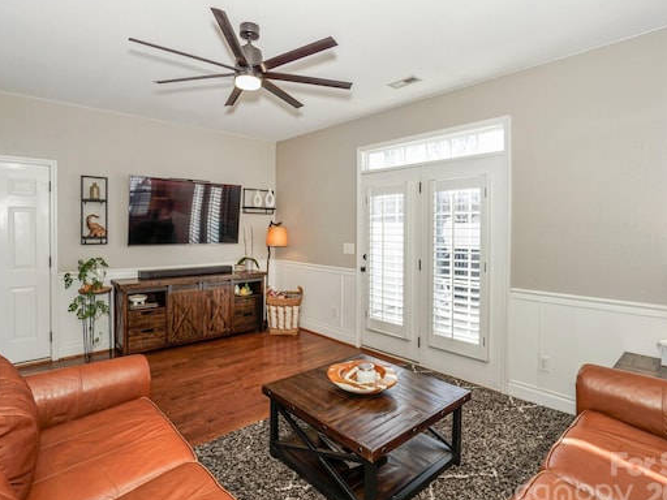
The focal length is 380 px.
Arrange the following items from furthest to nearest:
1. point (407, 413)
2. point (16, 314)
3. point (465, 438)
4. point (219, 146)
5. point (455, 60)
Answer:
point (219, 146), point (16, 314), point (455, 60), point (465, 438), point (407, 413)

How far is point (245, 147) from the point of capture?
5453 mm

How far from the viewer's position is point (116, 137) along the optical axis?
438 centimetres

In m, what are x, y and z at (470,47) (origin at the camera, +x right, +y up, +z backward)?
(1.01, 1.49, -2.80)

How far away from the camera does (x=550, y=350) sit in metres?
3.05

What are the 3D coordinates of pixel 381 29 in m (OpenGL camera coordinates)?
(0.32, 1.49, -2.56)

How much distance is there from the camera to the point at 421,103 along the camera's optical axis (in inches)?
152

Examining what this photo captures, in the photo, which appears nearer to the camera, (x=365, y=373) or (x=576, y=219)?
(x=365, y=373)

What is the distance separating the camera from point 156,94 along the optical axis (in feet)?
12.4

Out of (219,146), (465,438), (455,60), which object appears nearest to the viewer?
(465,438)

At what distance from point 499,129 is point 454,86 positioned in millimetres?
606

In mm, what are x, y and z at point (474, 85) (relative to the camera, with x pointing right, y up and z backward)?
(1271, 1485, -3437)

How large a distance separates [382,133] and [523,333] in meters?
2.50

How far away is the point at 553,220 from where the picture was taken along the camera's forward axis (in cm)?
302

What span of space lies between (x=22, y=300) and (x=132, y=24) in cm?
308

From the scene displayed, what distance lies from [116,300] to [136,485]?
3.42 m

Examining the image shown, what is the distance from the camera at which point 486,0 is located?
7.37ft

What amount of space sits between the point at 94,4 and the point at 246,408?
9.58 ft

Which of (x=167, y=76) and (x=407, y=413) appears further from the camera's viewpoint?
(x=167, y=76)

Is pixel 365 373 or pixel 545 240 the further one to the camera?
pixel 545 240

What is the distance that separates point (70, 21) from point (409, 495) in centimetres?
350

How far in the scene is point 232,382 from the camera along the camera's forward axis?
348 centimetres

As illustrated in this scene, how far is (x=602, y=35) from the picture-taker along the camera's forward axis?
2.62 m
